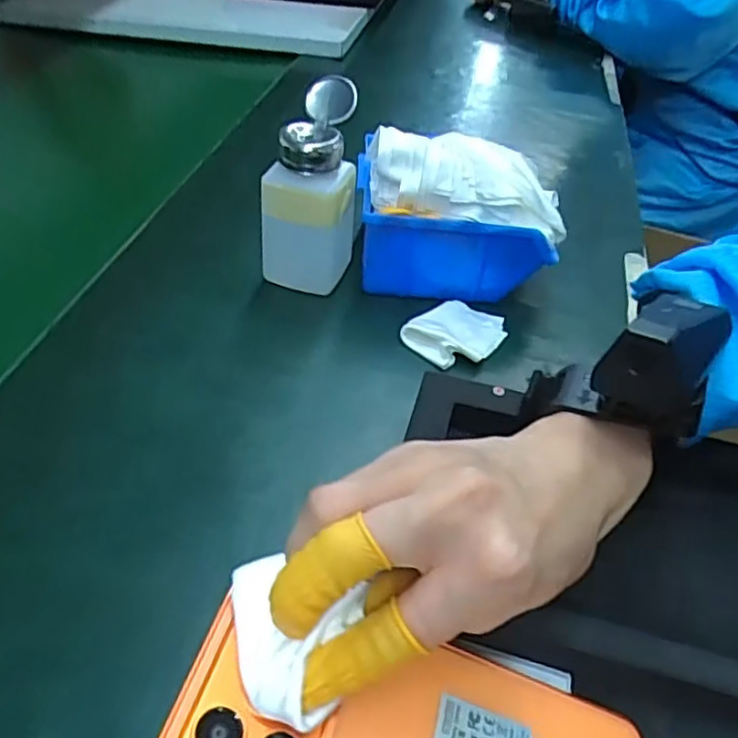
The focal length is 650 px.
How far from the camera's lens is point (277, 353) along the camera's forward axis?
40.5cm

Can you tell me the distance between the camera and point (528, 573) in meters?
0.199

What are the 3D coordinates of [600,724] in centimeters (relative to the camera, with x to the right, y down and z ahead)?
(8.7, 13.3, 24.4)

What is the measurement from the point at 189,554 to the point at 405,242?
23.6 cm

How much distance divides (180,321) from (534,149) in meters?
0.416

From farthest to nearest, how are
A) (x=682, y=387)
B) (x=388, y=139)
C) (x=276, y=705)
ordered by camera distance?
1. (x=388, y=139)
2. (x=682, y=387)
3. (x=276, y=705)

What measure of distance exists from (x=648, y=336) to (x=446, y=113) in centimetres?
53.2

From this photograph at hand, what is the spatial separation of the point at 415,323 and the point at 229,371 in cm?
12.2

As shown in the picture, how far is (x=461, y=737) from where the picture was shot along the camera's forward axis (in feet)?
0.745

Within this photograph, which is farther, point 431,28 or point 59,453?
point 431,28

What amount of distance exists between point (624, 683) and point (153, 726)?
185 mm

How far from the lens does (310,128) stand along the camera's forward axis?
0.398 meters

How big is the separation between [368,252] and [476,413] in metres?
0.147

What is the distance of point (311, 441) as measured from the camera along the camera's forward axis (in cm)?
36.3

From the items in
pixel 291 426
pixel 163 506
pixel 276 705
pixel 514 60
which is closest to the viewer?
pixel 276 705

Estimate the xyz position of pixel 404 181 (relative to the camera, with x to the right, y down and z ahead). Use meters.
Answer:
(0.022, -0.119, 0.413)

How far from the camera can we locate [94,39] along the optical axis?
2.569 feet

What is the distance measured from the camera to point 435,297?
1.505 ft

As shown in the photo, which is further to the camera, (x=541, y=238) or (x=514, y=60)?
(x=514, y=60)

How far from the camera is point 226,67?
2.572 feet

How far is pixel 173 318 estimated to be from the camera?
1.352ft

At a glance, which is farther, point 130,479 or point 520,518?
point 130,479

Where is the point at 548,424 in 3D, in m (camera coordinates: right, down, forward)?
(0.074, 0.023, 0.268)
